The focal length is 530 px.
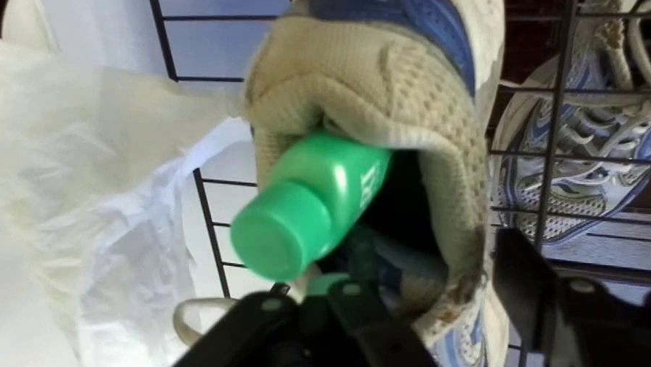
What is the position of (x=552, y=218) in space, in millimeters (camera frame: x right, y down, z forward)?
(159, 25, 371)

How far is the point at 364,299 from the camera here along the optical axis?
12.1cm

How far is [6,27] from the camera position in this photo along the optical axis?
0.670 feet

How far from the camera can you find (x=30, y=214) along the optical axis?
221 millimetres

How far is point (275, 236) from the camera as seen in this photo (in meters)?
0.131

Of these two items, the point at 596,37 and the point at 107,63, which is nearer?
the point at 596,37

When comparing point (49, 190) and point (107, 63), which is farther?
point (107, 63)

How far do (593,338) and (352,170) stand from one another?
0.233 feet

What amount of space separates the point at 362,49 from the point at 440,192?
0.154 feet

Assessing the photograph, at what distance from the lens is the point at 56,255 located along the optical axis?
0.231 metres

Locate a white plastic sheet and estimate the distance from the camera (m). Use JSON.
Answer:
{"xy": [95, 208], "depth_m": 0.232}

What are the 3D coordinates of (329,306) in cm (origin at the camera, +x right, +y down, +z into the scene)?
(0.1, 2.8, 12.1)

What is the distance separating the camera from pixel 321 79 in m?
0.144

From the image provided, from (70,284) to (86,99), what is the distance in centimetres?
8.1

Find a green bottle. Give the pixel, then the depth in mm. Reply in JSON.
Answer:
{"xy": [306, 208], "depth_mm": 135}

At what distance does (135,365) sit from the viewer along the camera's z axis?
0.274m

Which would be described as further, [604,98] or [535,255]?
[604,98]

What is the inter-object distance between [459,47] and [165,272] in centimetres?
19.1

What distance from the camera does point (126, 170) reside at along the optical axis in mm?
240
